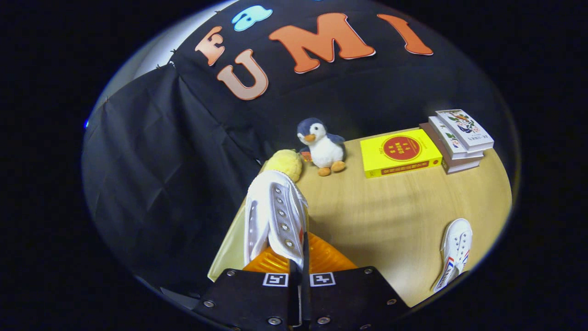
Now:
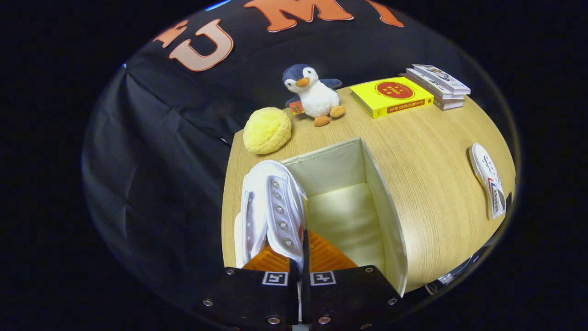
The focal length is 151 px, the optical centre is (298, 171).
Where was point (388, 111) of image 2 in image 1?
[383, 173]
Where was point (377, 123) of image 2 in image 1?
[367, 184]
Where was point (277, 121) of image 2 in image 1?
[287, 166]
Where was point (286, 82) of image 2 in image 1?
[298, 135]
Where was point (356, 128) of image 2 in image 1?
[347, 184]
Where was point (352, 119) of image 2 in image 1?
[348, 175]
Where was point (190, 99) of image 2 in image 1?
[236, 121]
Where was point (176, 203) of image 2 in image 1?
[202, 200]
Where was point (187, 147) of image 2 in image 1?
[225, 160]
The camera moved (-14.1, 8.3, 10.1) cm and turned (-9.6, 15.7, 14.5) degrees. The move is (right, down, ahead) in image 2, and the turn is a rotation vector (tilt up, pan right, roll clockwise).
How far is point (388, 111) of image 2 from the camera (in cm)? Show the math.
In image 1: (383, 173)
Lens distortion: too large to triangulate
Estimated depth ≈ 35.2 cm
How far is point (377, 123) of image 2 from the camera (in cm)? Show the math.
In image 1: (367, 184)
Lens distortion: too large to triangulate
Estimated depth ≈ 36.7 cm
